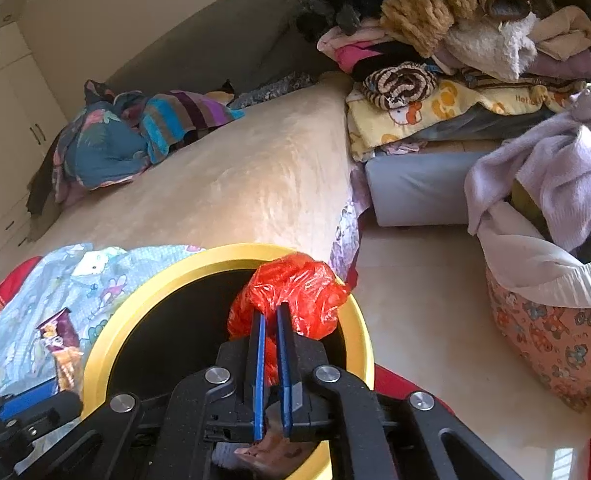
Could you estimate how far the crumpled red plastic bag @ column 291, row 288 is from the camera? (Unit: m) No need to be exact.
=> approx. 0.12 meters
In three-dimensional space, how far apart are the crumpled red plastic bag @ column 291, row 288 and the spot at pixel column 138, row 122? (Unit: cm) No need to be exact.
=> approx. 130 centimeters
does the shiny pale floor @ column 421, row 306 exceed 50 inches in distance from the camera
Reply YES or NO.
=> NO
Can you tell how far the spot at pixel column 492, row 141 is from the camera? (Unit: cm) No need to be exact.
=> approx. 67 centimeters
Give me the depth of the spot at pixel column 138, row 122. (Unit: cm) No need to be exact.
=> approx. 110 centimeters
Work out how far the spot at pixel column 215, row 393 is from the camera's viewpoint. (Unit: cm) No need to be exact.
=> approx. 7 centimeters
